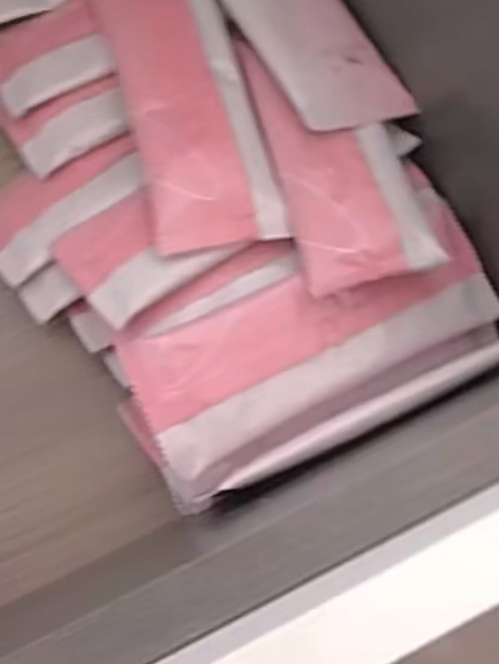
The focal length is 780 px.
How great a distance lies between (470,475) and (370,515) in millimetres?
29

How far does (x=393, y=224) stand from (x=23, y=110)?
0.586 ft

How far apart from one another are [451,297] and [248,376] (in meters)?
0.099

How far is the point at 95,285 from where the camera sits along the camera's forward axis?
1.081ft

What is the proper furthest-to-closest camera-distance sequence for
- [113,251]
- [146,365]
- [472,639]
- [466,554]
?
1. [472,639]
2. [113,251]
3. [146,365]
4. [466,554]

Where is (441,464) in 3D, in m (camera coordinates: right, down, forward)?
(0.051, 0.035, 0.207)

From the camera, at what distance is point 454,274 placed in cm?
34.5

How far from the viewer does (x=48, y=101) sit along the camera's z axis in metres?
0.366

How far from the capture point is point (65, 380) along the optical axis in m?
0.367

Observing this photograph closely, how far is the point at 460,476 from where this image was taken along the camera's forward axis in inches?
8.16

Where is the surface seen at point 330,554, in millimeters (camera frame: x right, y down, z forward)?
(21, 58, 202)

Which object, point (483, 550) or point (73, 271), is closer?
point (483, 550)

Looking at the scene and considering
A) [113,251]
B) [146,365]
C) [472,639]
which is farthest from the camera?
[472,639]

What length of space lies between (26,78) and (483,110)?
0.208 m

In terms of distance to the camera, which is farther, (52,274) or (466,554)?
(52,274)

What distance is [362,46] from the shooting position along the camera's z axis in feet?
1.164

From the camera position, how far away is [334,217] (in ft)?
1.064

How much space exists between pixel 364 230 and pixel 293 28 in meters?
0.101

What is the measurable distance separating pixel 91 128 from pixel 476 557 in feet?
0.875

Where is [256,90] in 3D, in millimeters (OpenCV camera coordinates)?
(3, -110, 357)

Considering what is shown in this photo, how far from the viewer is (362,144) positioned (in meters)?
0.338

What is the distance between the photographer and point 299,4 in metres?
0.355
